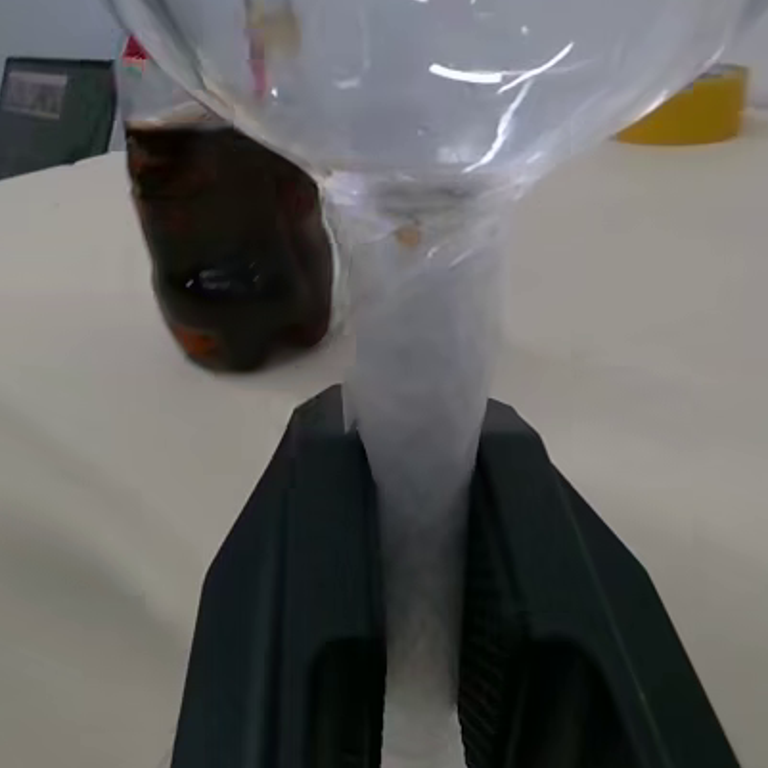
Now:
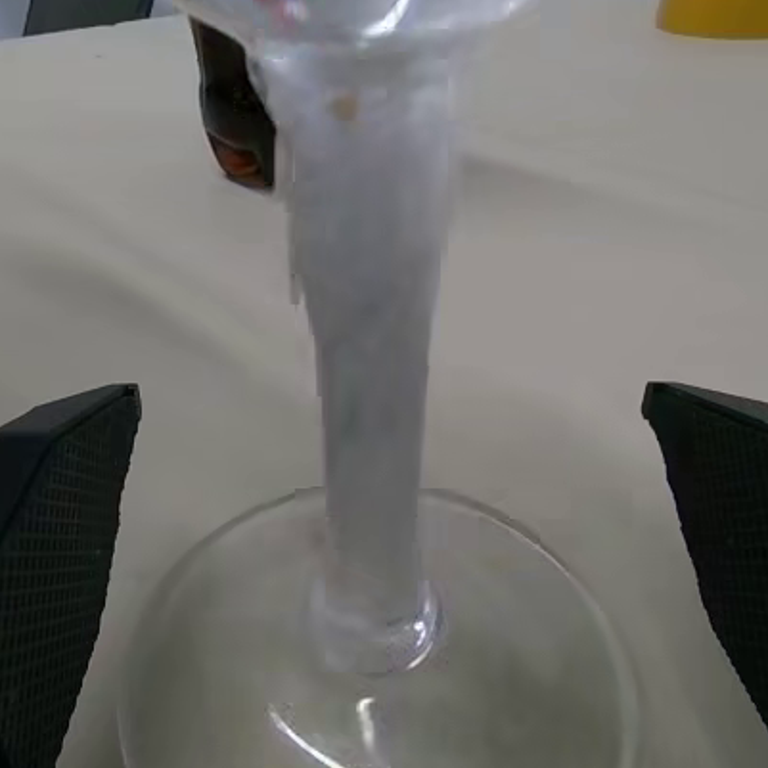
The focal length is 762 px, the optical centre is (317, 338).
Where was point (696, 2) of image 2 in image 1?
hidden
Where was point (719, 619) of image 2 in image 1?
on the gripper
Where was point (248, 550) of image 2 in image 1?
out of view
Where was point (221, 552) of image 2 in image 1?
out of view
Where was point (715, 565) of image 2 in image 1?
on the gripper
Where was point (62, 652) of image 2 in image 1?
on the gripper
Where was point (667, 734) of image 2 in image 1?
out of view
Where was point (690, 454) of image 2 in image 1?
on the gripper
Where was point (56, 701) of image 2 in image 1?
on the gripper
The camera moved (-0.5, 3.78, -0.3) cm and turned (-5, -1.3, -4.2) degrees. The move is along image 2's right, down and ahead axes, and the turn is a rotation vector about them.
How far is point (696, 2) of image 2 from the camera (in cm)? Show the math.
Match in image 1: hidden, so can't triangulate
Depth ≈ 45.9 cm
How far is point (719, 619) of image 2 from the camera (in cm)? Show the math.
Match in image 1: it moves with the camera, so can't triangulate
Depth ≈ 8.3 cm
